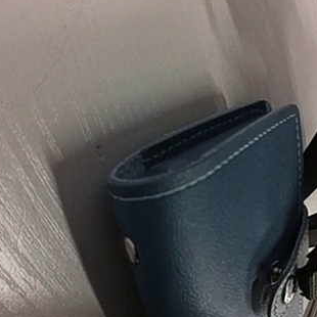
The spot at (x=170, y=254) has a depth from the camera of 0.07 m.
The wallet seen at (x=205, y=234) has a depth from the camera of 0.07 m.
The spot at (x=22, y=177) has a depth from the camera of 0.07 m.
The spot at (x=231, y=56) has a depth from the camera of 0.13 m.
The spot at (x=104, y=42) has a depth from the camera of 0.08 m.
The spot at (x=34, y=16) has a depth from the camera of 0.07 m.
